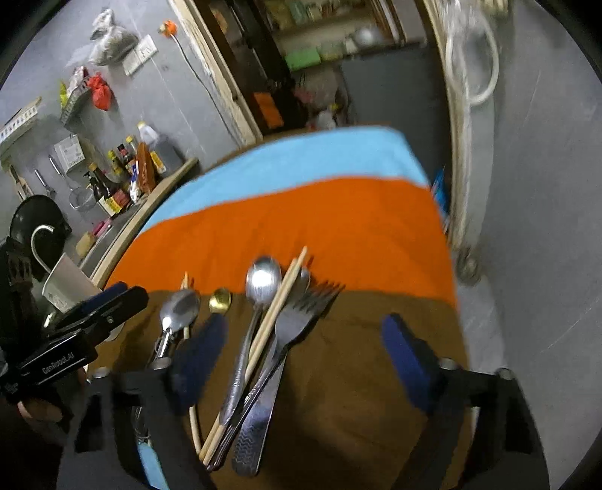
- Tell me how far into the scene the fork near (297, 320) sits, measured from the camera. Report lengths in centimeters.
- approximately 15.1 centimeters
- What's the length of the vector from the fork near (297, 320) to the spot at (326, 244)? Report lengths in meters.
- approximately 0.080 meters
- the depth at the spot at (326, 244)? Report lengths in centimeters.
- approximately 20.6 centimeters
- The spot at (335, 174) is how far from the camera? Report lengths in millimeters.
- approximately 275 millimeters
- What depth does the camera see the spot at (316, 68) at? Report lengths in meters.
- approximately 1.403 meters
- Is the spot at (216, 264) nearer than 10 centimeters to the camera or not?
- nope
